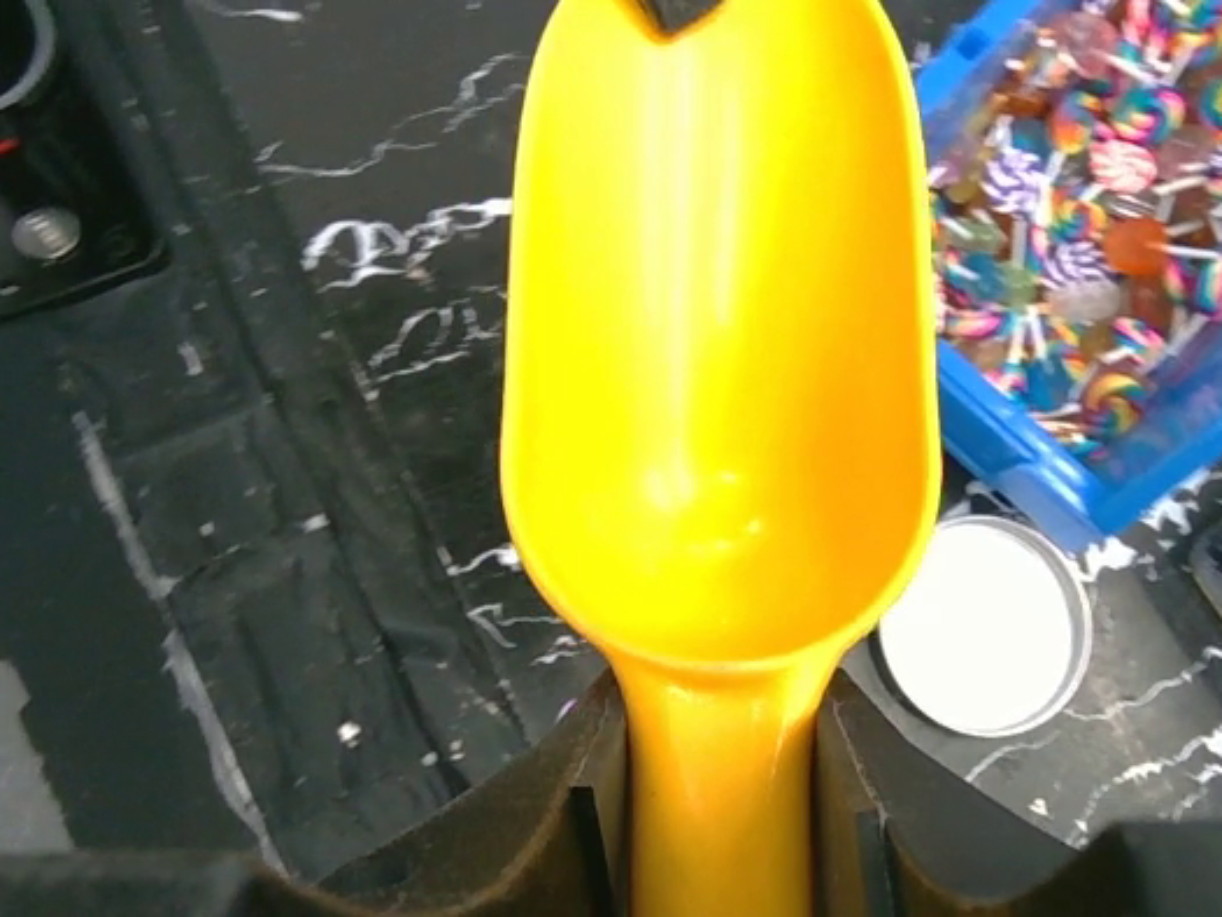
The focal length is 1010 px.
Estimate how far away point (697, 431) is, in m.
0.155
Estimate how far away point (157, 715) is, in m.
0.347
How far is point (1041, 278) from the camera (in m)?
0.396
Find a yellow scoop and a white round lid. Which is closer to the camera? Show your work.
Yellow scoop: pixel (718, 396), depth: about 15.6 cm
White round lid: pixel (985, 629), depth: about 39.7 cm
Comparison: 15.6 < 39.7
Closer: yellow scoop
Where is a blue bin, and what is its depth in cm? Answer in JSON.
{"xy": [1190, 415], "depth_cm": 33.9}
